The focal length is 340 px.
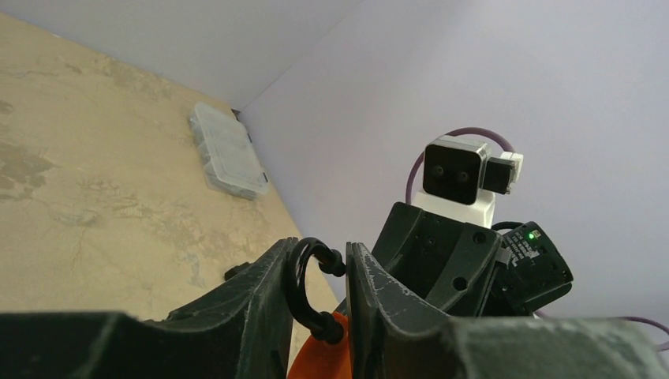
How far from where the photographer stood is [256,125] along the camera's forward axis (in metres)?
0.955

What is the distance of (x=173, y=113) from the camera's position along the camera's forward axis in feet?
2.231

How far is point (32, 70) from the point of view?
0.463 m

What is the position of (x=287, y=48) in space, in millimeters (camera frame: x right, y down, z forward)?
(-134, -367, 863)

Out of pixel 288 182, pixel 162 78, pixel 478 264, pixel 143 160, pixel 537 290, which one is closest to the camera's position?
pixel 478 264

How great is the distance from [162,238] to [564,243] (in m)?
0.694

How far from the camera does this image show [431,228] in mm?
229

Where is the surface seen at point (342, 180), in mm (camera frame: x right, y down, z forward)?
(7, -29, 832)

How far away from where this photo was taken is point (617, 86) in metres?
0.619

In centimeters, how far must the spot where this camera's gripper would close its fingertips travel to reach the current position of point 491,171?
14.7

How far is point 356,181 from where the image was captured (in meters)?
0.818

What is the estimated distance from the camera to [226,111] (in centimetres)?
88.6

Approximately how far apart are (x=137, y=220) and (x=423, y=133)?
0.577 metres

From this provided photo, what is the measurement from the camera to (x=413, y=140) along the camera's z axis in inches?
30.22

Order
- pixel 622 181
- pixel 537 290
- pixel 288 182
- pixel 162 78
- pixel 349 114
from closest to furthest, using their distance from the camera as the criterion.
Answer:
pixel 537 290
pixel 622 181
pixel 162 78
pixel 349 114
pixel 288 182

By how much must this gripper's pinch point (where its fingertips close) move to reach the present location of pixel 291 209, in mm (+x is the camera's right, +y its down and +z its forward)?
(-118, 21, 736)

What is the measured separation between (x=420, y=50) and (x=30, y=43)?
70.7 centimetres

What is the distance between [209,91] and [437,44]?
55.9 cm

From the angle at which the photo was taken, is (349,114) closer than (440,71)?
No

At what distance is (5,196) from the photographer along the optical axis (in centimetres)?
34.5

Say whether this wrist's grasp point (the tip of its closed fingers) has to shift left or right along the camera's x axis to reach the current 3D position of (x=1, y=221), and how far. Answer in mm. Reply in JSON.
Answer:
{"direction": "left", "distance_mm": 324}

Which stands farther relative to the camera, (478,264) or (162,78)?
(162,78)

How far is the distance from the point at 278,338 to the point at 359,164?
0.729m

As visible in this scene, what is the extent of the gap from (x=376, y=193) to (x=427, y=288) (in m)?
0.583

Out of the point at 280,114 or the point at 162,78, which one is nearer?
the point at 162,78

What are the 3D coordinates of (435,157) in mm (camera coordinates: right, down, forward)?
(68, -25, 243)

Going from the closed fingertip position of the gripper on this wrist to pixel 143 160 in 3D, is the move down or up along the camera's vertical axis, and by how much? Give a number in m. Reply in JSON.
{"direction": "up", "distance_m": 0.075}
